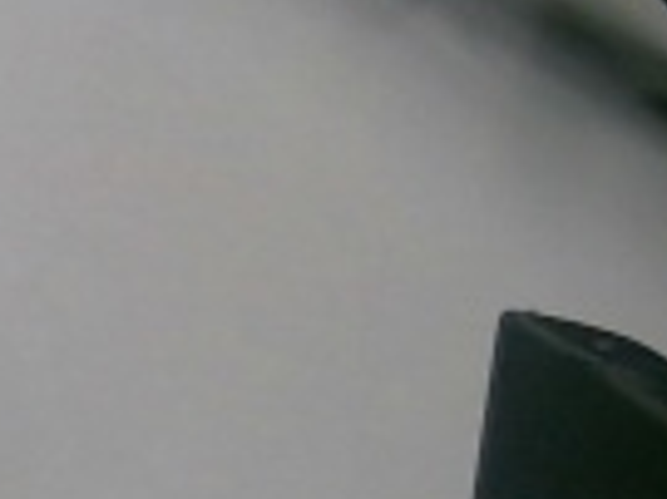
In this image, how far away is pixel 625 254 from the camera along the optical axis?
0.343m

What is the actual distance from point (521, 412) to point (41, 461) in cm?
10.8

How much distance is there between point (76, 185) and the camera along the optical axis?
244 mm

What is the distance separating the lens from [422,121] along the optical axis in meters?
0.336

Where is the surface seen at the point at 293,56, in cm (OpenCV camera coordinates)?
(-1.3, -5.5, 32.6)

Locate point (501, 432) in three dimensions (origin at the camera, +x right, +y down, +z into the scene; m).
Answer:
(0.016, 0.019, 0.116)

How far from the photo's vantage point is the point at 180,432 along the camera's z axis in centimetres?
21.1

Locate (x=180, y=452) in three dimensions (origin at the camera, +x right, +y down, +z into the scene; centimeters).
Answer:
(-3.0, 3.9, 20.8)

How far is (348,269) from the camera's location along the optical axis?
10.77 inches

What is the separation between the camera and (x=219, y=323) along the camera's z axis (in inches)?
9.35

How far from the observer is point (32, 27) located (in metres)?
0.275

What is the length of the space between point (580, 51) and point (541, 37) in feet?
0.052

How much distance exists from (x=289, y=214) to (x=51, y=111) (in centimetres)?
6.4

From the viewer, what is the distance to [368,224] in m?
0.290

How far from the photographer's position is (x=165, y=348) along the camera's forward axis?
0.224 m
